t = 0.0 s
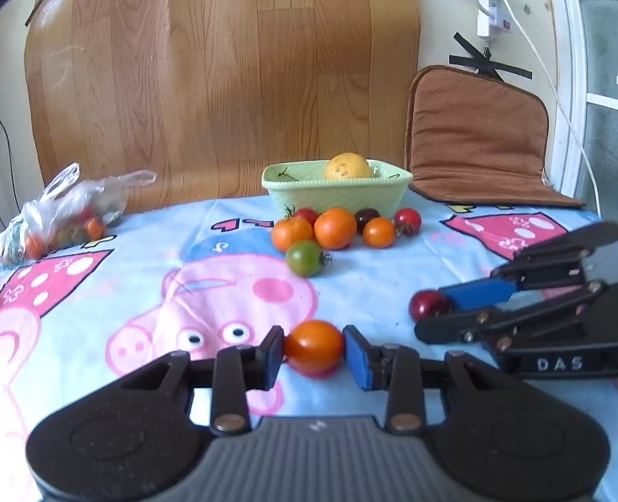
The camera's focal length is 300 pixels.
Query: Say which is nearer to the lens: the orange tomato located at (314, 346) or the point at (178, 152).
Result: The orange tomato located at (314, 346).
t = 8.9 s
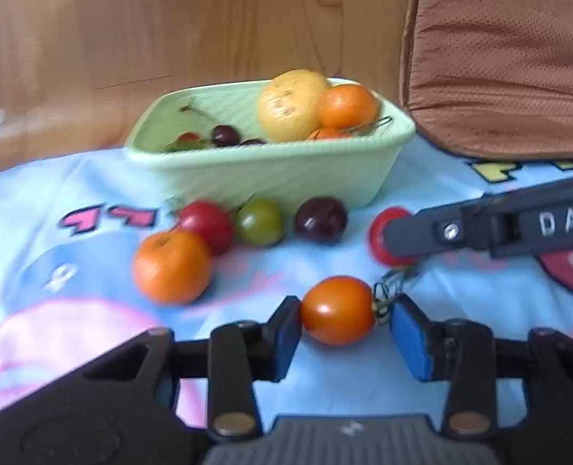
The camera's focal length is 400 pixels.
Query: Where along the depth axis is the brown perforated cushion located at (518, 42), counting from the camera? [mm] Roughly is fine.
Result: 368 mm.
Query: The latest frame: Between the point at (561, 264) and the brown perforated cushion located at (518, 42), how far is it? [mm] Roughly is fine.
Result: 324 mm.
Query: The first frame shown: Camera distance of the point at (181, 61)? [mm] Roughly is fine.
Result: 382 mm.
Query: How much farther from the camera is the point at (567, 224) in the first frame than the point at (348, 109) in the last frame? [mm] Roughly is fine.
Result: 54 mm.
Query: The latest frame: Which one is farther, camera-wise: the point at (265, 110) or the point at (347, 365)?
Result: The point at (265, 110).
